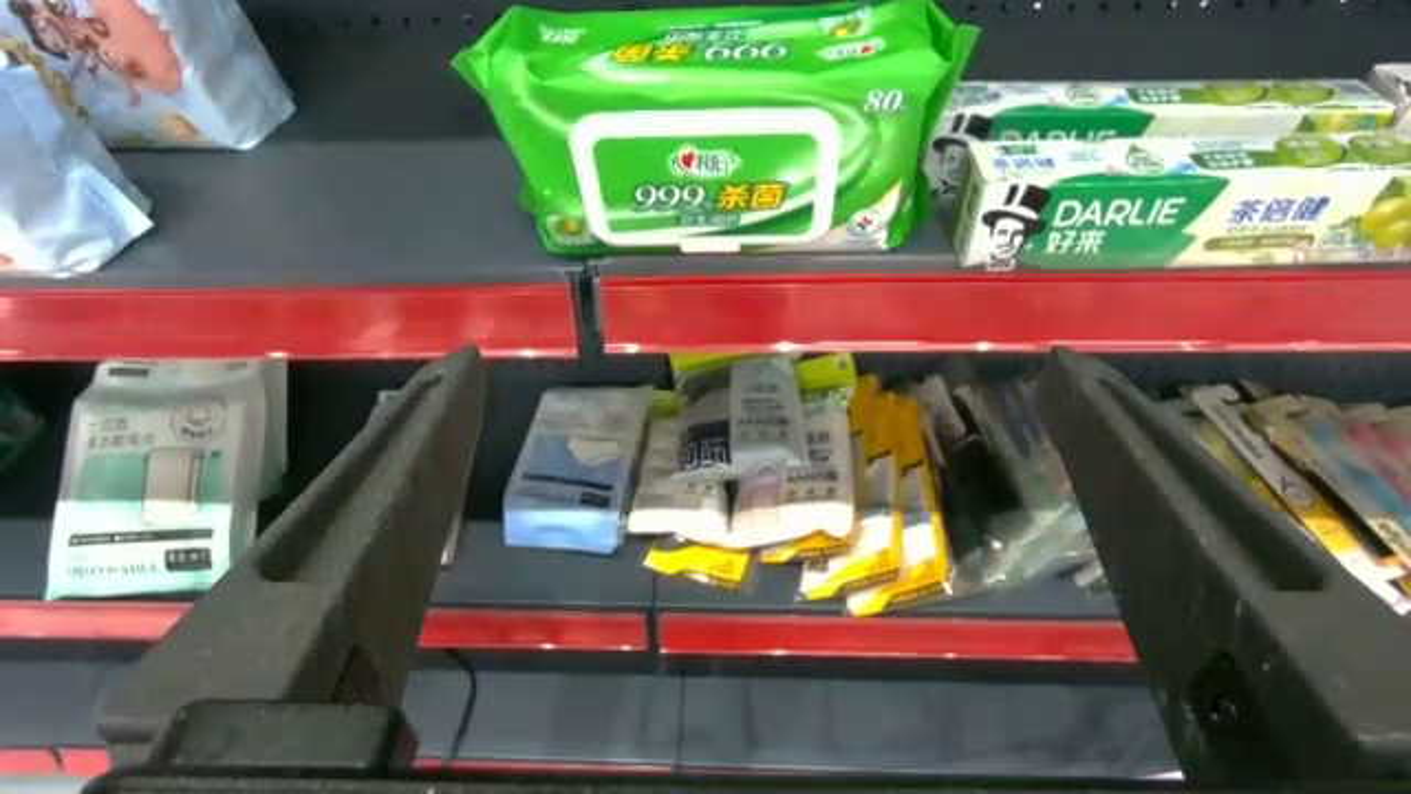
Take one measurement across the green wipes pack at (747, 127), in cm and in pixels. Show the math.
Actual size ~ 18.7 cm
Opposite edges: (502, 132), (932, 124)
Size in the image = sqrt((932 - 502)**2 + (132 - 124)**2) = 430 px
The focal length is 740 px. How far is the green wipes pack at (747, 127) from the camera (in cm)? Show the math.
Distance = focal length * actual size / size in the image = 740 * 18.7 / 430 = 32.2 cm
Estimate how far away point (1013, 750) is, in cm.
92.6
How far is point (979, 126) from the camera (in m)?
0.372
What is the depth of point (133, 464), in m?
0.765
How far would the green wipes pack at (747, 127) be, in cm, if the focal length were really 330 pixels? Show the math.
Distance = focal length * actual size / size in the image = 330 * 18.7 / 430 = 14.4 cm
